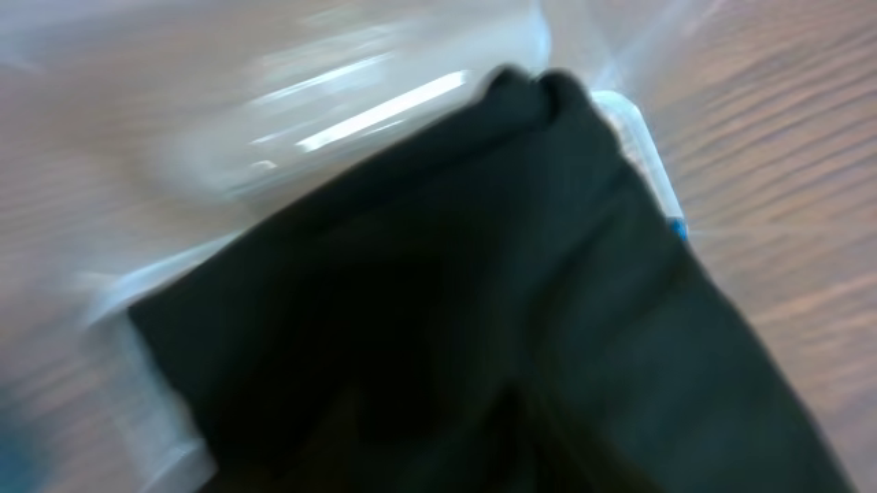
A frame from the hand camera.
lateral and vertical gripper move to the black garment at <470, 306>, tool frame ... 0.013 meters to the right / 0.030 meters down
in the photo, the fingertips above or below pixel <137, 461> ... above
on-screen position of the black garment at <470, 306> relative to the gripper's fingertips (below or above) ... above
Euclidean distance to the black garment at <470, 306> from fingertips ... 0.089 meters
